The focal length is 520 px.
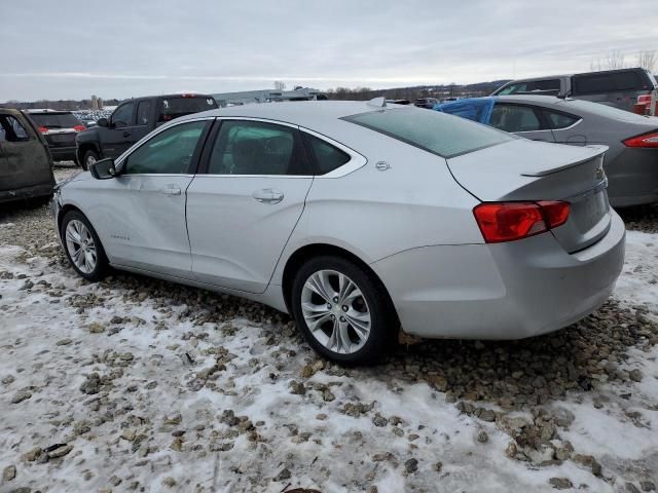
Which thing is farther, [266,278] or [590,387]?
[266,278]

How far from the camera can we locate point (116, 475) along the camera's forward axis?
92.1 inches

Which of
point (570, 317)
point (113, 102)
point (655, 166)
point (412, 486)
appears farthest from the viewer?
point (113, 102)

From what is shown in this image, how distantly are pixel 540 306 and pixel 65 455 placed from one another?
7.74ft

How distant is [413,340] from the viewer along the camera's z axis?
2.95m

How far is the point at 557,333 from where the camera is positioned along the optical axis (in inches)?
132

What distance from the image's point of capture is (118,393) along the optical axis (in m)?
2.97

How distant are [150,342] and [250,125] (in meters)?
1.63

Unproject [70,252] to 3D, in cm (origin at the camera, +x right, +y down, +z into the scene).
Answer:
(-245, 5, 495)

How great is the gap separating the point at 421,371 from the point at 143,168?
2652 mm

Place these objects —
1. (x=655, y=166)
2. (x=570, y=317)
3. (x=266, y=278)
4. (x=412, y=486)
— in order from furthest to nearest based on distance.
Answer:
(x=655, y=166) → (x=266, y=278) → (x=570, y=317) → (x=412, y=486)

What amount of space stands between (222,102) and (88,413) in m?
20.3

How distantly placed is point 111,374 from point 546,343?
2.68 metres

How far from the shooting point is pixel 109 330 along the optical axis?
12.4 feet

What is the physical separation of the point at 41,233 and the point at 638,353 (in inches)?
274

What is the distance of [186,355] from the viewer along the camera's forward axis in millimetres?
3373

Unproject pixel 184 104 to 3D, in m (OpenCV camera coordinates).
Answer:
(-3.05, -3.00, 10.99)

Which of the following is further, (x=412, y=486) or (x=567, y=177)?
(x=567, y=177)

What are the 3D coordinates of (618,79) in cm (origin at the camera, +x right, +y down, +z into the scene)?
(620, -358, 1116)

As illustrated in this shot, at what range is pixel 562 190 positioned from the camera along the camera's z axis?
2.55 metres

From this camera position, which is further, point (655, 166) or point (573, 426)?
point (655, 166)

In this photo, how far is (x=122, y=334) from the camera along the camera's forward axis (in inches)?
147

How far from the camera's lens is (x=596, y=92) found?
11.1m
